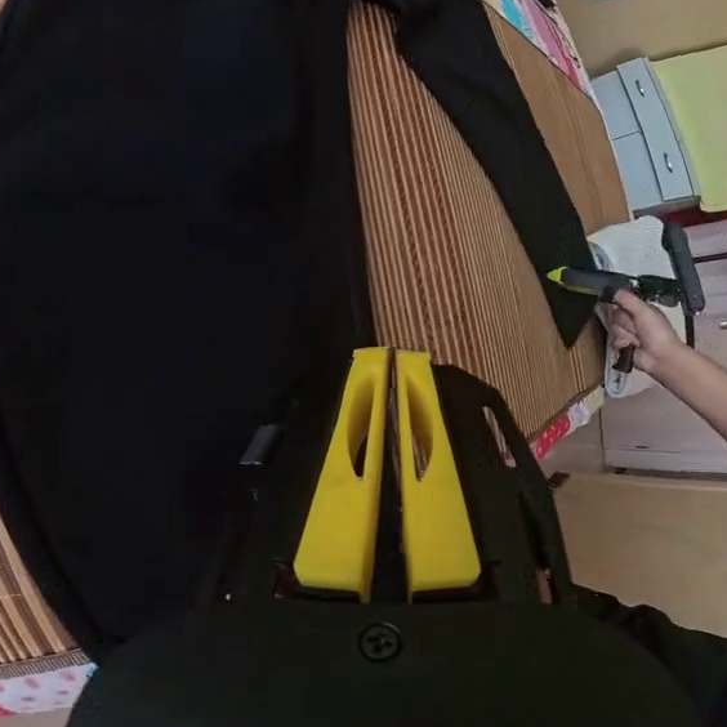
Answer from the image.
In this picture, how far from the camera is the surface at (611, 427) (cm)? Around 209 centimeters
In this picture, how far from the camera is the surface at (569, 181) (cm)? Around 56 centimeters
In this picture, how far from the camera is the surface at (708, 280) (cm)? Around 143 centimeters
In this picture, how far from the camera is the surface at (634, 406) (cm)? Around 195 centimeters
